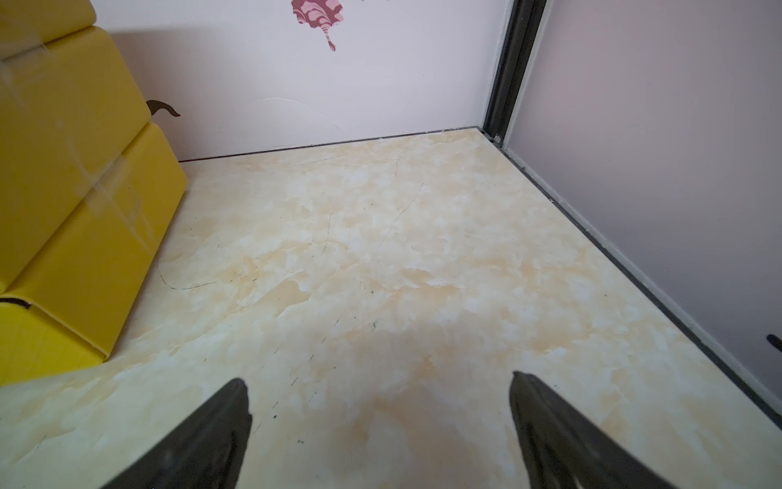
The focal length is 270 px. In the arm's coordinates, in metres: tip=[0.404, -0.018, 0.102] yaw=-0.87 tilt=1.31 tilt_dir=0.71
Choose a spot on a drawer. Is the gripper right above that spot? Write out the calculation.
Drawer: pixel (76, 191)
Where the gripper would land: (386, 461)
Offset right in the picture ≈ -0.204 m
Offset up in the picture ≈ 0.113 m
Picture right, in the arm's axes = (cos(yaw), sin(yaw)) = (cos(-0.87), sin(-0.87)) = (0.645, -0.764)
Picture up, in the arm's axes = (-sin(yaw), cos(yaw)) = (0.764, 0.645)
Move = offset right × picture right + offset up × picture up = -0.204 × (0.645, -0.764) + 0.113 × (0.764, 0.645) = (-0.045, 0.229) m
Target = tip + move = (0.404, -0.018) + (-0.045, 0.229) = (0.359, 0.211) m
Distance to move = √((-0.045)² + 0.229²) = 0.233 m
Lined up (within 0.02 m)? 0.233 ≥ 0.02, so no
